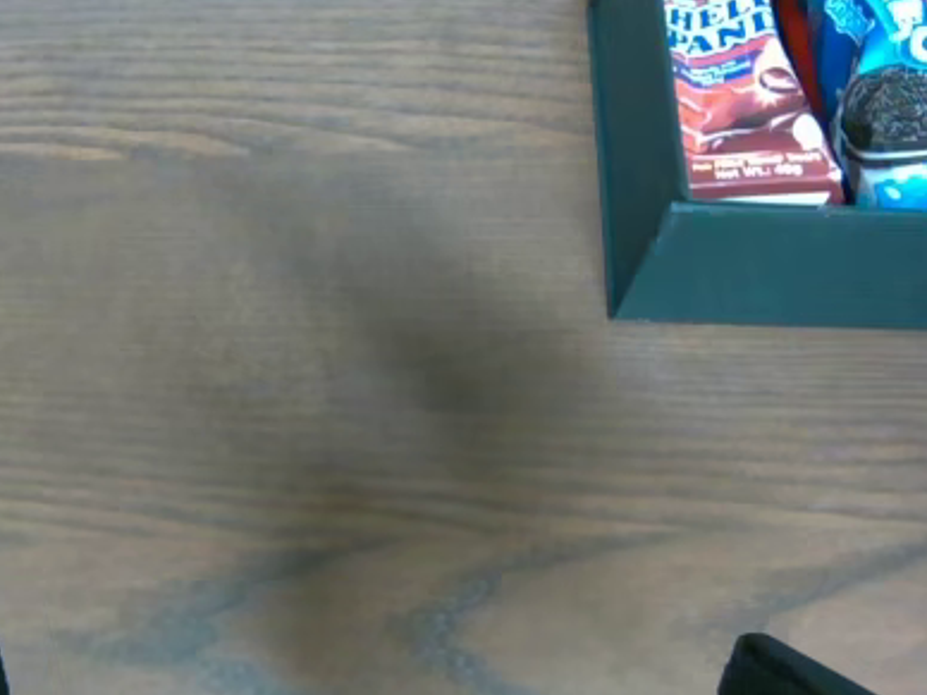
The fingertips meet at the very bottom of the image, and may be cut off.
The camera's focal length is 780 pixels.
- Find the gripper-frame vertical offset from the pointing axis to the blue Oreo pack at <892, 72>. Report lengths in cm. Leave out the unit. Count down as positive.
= -5.7
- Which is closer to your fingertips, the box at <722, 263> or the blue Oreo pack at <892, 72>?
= box
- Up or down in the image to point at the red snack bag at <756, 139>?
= up
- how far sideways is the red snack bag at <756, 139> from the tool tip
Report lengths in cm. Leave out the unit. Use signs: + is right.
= +15.0
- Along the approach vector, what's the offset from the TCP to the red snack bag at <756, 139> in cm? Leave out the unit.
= 23.0
